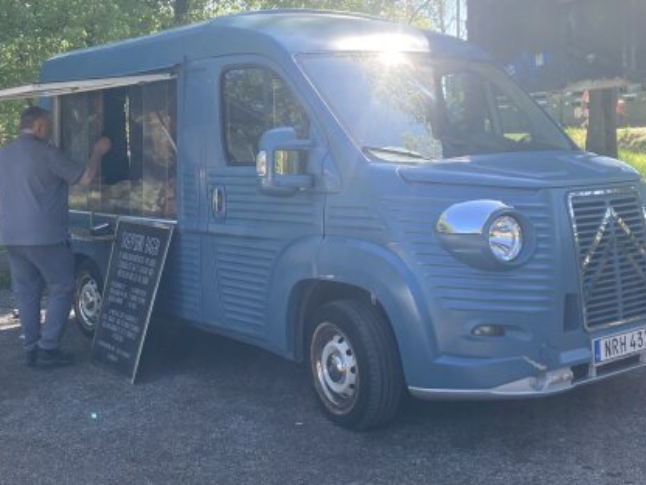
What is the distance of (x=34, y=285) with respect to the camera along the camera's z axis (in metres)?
7.22

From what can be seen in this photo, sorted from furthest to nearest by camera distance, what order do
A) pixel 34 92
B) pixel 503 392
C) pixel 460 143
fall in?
pixel 34 92
pixel 460 143
pixel 503 392

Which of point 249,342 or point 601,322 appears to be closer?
point 601,322

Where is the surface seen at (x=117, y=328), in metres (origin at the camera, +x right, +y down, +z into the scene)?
(-1.58, 0.66, 6.97)

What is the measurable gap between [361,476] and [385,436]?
0.57 m

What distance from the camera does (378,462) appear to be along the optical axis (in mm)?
4965

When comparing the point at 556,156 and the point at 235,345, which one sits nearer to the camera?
the point at 556,156

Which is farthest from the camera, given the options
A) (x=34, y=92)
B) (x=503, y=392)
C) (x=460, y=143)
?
(x=34, y=92)

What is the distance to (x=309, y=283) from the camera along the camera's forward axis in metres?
5.59

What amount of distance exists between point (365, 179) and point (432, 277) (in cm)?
70

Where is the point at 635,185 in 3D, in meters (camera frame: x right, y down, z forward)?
(1.75, -0.32, 5.33)

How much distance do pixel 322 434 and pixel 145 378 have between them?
1907 millimetres

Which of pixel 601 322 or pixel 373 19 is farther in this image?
pixel 373 19

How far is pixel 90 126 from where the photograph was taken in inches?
304

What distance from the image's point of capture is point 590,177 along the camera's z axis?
511cm

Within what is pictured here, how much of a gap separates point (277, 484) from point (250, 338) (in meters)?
1.51

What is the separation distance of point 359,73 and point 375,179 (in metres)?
0.90

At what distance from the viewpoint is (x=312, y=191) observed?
550 centimetres

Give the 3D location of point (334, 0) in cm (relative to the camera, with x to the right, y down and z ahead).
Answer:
(19, -407, 1563)

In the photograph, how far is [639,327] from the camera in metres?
5.21

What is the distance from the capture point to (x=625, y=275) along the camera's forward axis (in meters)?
5.17

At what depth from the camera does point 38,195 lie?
7.01m

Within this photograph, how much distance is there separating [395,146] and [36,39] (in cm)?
854
